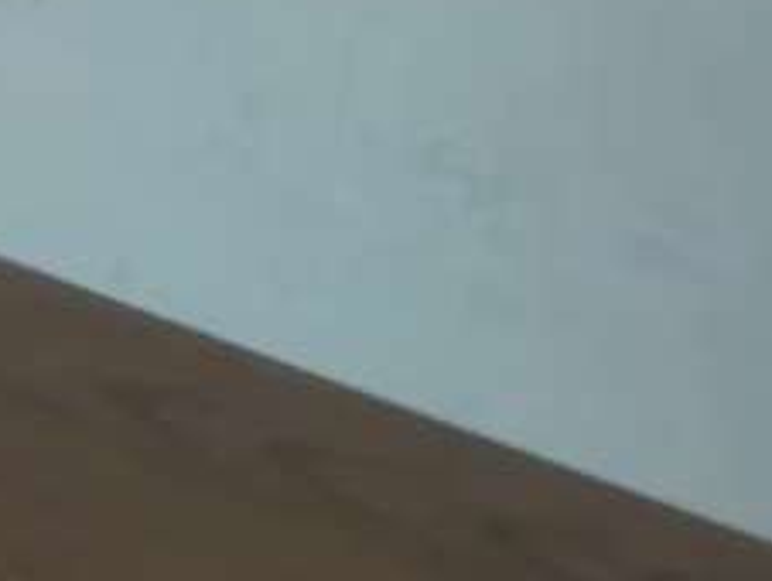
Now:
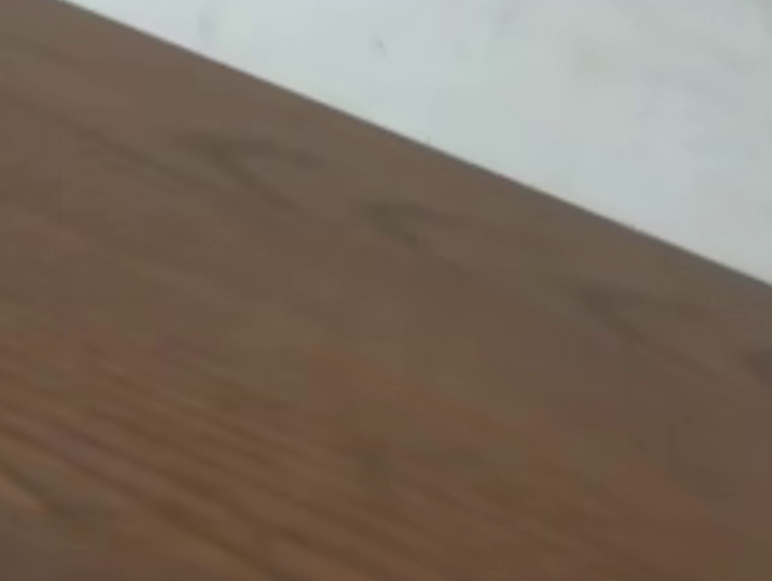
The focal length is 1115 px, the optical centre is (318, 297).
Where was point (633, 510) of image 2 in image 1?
out of view
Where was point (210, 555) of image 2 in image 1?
out of view
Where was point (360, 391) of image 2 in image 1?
out of view
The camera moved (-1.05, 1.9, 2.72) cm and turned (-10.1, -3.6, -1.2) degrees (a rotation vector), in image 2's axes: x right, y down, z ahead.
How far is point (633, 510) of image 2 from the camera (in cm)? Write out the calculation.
Same point in image 1: out of view, so can't triangulate
Depth ≈ 41.7 cm
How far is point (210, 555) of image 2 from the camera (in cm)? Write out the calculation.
Same point in image 1: out of view, so can't triangulate
Depth ≈ 32.1 cm
